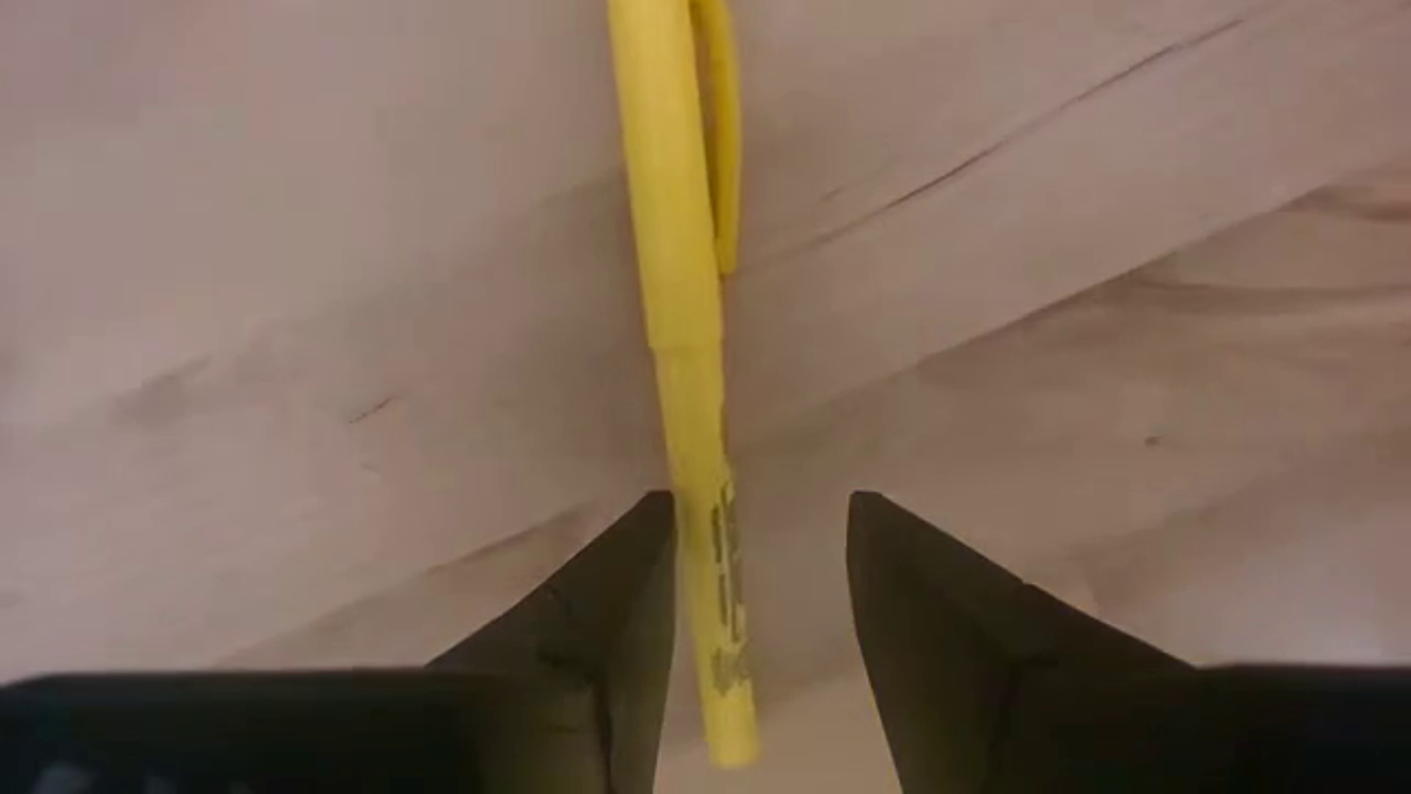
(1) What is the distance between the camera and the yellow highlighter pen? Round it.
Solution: Close to 9cm.
